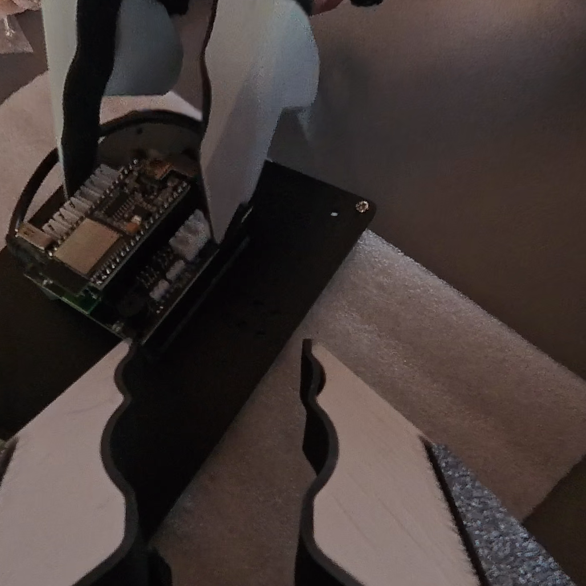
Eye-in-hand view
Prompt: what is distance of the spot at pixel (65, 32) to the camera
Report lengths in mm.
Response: 162 millimeters

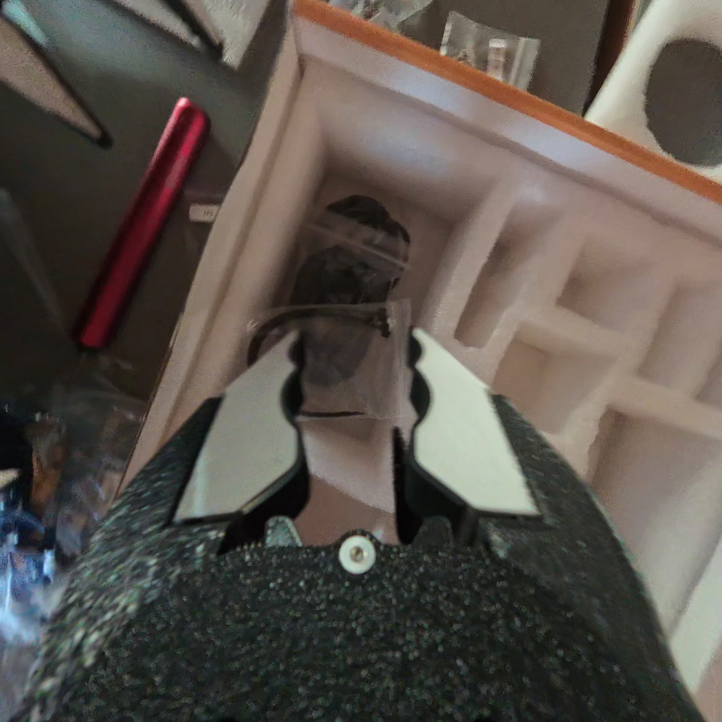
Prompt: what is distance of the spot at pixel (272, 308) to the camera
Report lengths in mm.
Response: 173 millimeters

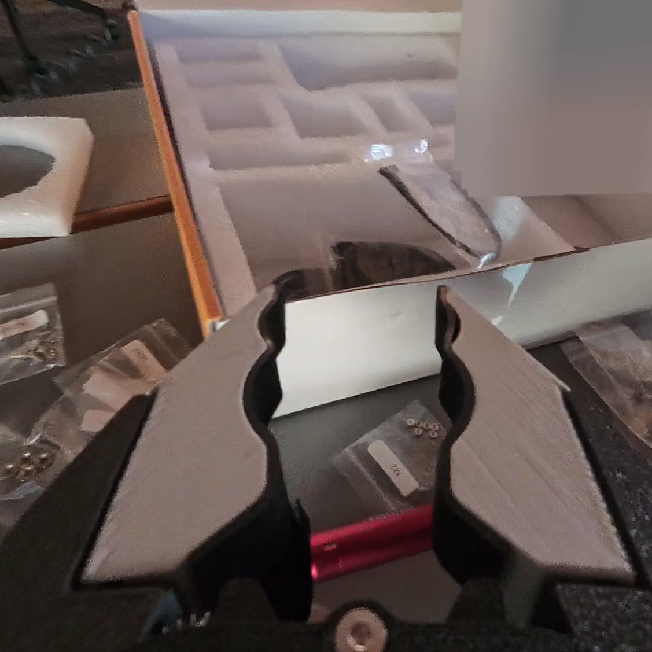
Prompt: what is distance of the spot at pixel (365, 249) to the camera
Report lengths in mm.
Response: 255 millimeters

